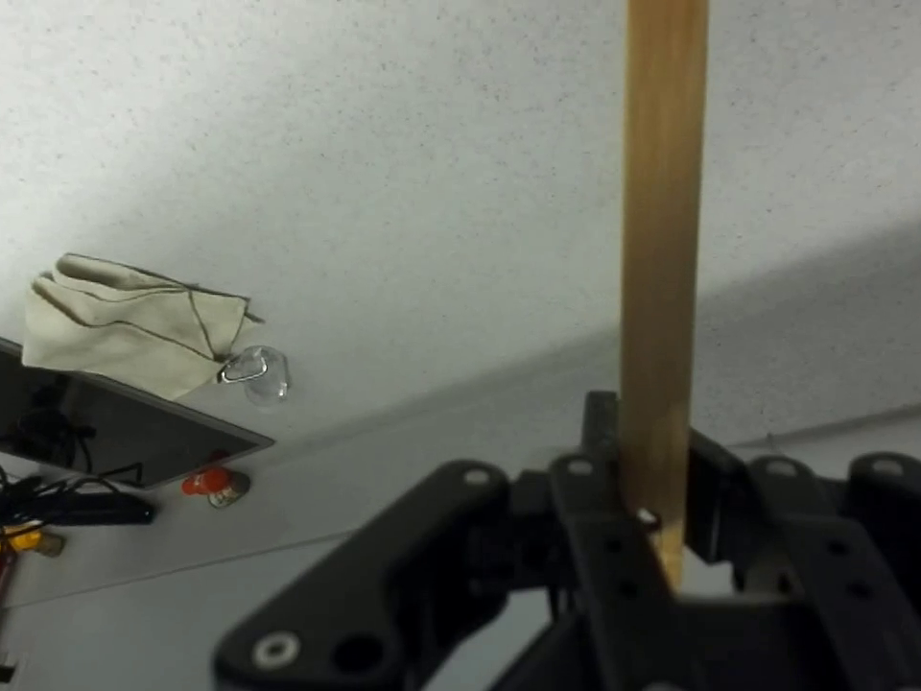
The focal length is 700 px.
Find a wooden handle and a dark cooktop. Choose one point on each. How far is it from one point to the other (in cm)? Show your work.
Wooden handle: at (663, 240), depth ≈ 11.5 cm
Dark cooktop: at (60, 393), depth ≈ 71.8 cm
Gap across the image ≈ 46.6 cm
Depth gap = 71.8 − 11.5 = 60.3 cm
Total distance = √(gap across the image² + depth gap²) = √(46.6² + 60.3²) = 76.2 cm
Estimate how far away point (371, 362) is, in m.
0.642
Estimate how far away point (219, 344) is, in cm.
60.9
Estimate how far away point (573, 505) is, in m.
0.115
